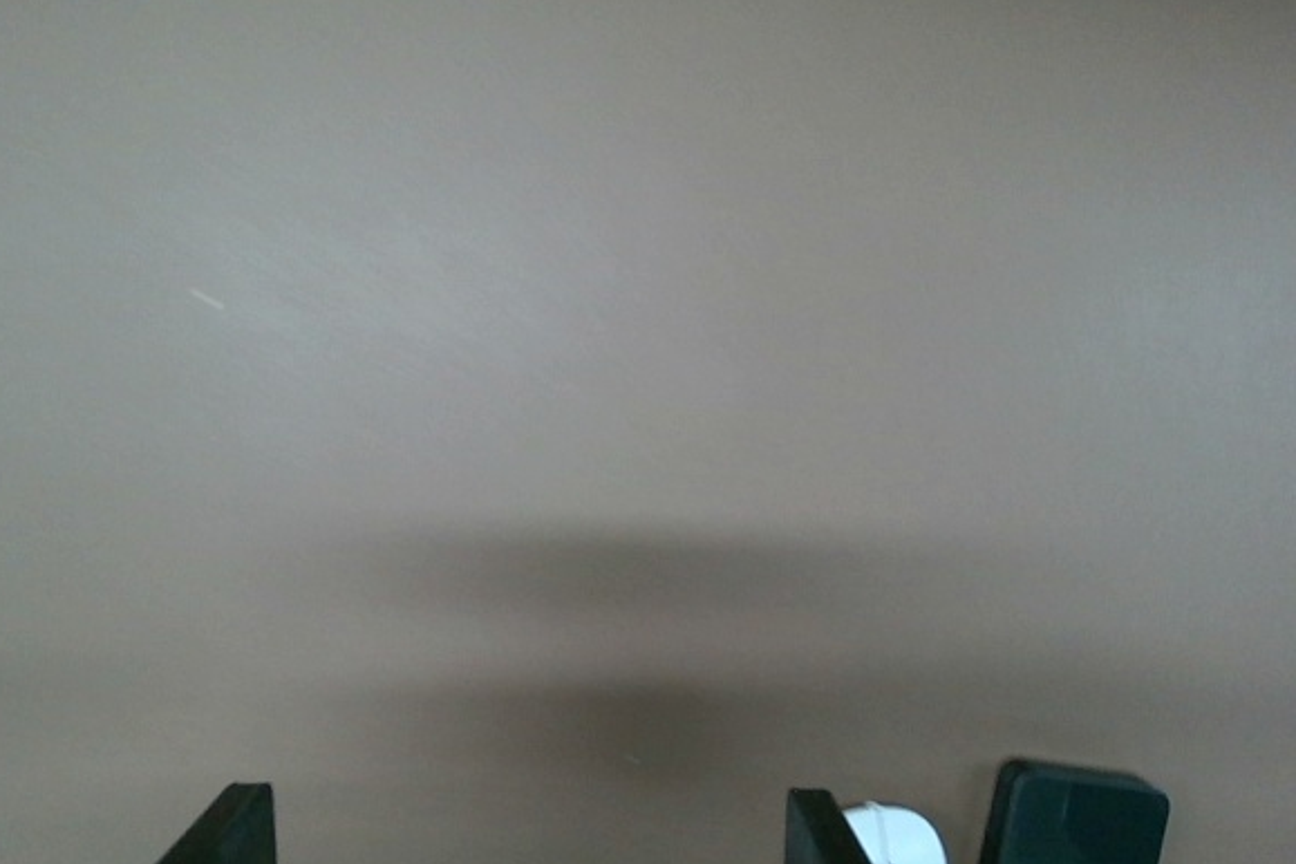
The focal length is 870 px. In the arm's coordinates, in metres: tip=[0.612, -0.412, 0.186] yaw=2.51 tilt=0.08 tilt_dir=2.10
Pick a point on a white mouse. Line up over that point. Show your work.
White mouse: at (900, 840)
Going straight down, the gripper lands at: (529, 572)
Offset right in the image ~ 0.156 m
Offset up in the image ~ -0.120 m
Image right, in the arm's axes = (cos(yaw), sin(yaw)) = (cos(2.51), sin(2.51)) = (-0.807, 0.590)
Image up, in the arm's axes = (-sin(yaw), cos(yaw)) = (-0.590, -0.807)
Move = offset right * image right + offset up * image up = 0.156 * (-0.807, 0.590) + (-0.120) * (-0.590, -0.807) = (-0.055, 0.189) m
New position = tip + move = (0.612, -0.412) + (-0.055, 0.189) = (0.557, -0.223) m
Length of the move = sqrt((-0.055)**2 + 0.189**2) = 0.197 m
Lined up to begin with (within 0.02 m)? 0.197 >= 0.02, so no
